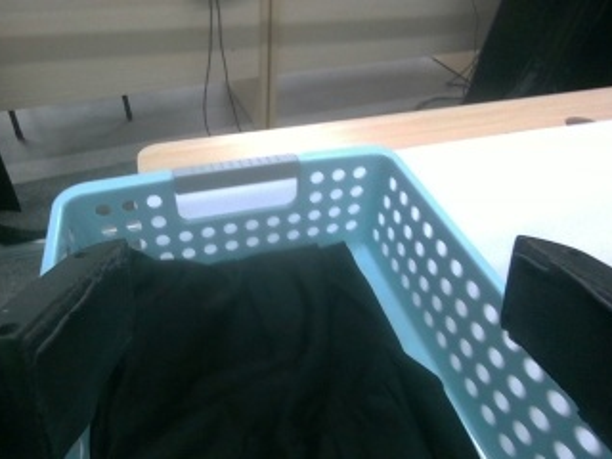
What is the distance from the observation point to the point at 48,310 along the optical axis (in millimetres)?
63

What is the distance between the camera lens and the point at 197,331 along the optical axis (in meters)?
0.220

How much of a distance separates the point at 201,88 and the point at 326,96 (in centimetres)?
56.6

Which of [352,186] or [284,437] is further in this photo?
[352,186]

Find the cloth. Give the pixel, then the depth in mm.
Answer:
(274, 352), 225 mm

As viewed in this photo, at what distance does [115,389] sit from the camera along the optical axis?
0.195 metres

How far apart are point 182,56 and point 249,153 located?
103.7 centimetres

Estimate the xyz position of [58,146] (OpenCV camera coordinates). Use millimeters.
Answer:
(-918, -309, 1472)

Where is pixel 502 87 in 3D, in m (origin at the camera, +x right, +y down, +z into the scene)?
(0.714, -0.522, 1.563)

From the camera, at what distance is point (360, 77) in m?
2.081

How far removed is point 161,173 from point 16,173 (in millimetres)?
1436

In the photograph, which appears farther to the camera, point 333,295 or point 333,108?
point 333,108

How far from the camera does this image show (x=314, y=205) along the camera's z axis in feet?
0.954

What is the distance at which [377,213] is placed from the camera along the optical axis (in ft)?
0.986

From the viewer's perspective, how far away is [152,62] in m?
1.279

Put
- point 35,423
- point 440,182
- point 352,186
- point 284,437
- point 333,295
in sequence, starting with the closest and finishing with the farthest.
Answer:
point 35,423 → point 284,437 → point 333,295 → point 352,186 → point 440,182

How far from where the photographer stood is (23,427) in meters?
0.058

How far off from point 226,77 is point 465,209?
113.5 centimetres
